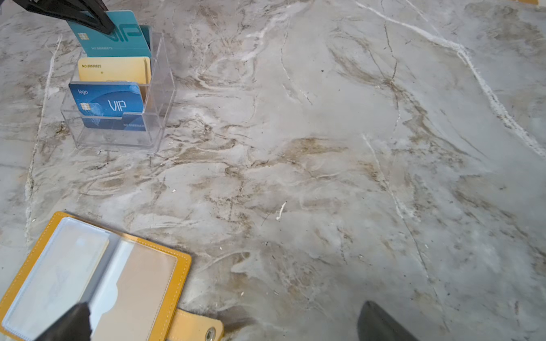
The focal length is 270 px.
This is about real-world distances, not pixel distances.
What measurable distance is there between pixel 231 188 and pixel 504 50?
34.6cm

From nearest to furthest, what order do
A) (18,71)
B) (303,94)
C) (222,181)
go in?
(222,181), (303,94), (18,71)

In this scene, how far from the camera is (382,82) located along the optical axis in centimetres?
33.8

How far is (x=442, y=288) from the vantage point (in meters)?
0.238

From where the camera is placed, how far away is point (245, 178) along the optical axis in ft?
0.910

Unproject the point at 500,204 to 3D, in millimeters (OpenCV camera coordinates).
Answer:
(188, 27, 272)

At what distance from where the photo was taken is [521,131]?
0.307 m

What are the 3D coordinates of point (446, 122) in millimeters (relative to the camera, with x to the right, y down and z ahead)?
(171, -46, 312)

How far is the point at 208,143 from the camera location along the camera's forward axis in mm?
297

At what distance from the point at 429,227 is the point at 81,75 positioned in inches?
15.06

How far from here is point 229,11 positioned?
0.411 metres

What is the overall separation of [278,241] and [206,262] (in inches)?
2.59

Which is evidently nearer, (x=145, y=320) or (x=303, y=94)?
(x=145, y=320)

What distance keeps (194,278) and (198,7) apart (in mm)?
389

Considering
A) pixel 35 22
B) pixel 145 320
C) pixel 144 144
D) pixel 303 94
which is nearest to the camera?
pixel 145 320

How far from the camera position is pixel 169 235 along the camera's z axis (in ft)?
0.815

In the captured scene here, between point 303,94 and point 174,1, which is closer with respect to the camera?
point 303,94

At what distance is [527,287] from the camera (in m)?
0.241

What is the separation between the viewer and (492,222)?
264 mm

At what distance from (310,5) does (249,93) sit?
0.596 ft

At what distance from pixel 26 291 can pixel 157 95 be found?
0.218 m

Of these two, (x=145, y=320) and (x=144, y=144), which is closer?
(x=145, y=320)

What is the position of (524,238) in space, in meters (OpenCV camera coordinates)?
(0.196, 0.050, 0.259)
